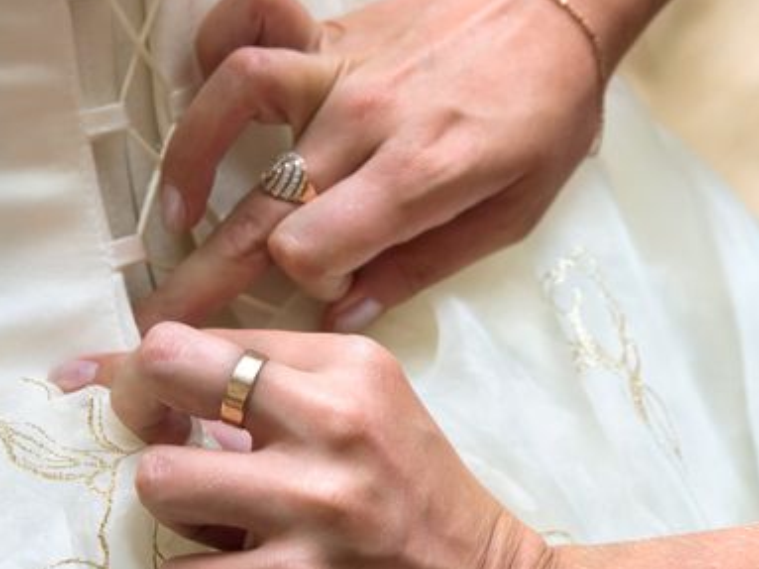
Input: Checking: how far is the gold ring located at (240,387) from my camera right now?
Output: 18.2in.
